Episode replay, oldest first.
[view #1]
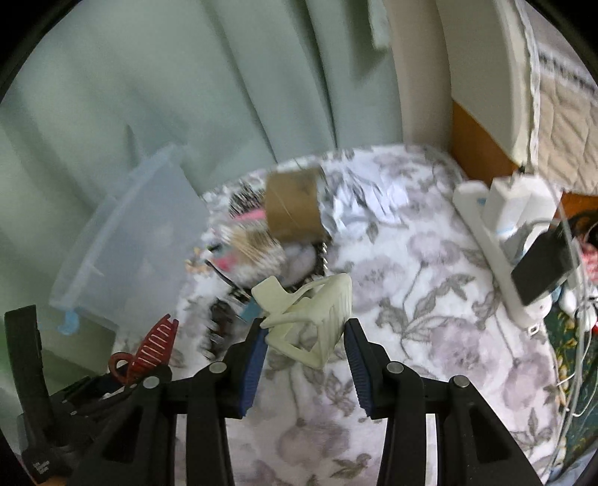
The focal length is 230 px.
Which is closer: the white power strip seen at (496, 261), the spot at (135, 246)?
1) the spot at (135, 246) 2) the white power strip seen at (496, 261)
2)
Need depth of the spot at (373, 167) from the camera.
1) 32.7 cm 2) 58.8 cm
1)
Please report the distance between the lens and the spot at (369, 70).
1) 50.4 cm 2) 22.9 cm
2)
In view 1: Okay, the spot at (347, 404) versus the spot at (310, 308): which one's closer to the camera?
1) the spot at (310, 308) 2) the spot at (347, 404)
1)
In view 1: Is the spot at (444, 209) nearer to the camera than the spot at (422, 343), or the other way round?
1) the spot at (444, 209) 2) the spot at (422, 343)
2)
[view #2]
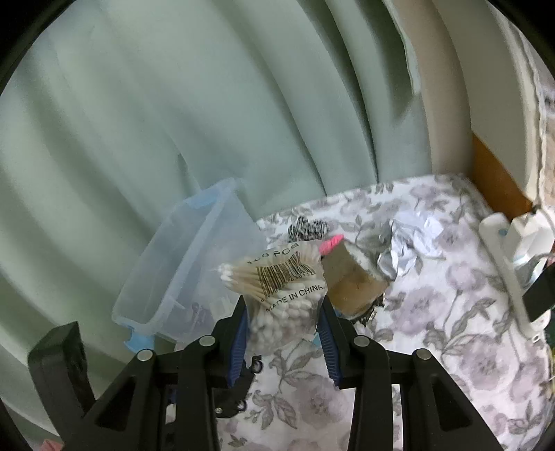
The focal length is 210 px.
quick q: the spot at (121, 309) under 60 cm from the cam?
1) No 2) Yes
2)
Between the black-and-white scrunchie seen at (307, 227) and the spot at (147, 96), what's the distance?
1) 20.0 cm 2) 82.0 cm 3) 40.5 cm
3)
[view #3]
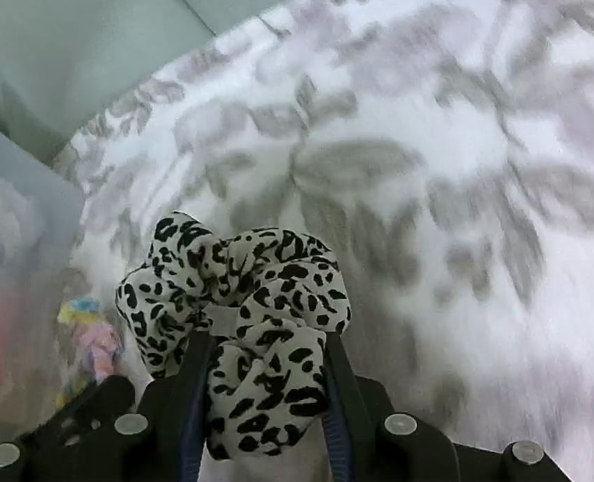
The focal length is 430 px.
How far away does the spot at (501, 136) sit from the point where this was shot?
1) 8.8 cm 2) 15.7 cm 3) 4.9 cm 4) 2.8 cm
2)
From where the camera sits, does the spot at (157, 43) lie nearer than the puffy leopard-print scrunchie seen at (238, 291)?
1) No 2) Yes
1)
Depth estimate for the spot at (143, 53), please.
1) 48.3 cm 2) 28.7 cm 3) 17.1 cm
2)
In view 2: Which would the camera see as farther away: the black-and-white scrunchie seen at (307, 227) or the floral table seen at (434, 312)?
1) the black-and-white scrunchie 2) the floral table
1)
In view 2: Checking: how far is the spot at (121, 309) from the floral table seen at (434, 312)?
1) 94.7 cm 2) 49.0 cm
2)
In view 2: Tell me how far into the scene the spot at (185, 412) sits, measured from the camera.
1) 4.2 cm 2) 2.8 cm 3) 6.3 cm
1)
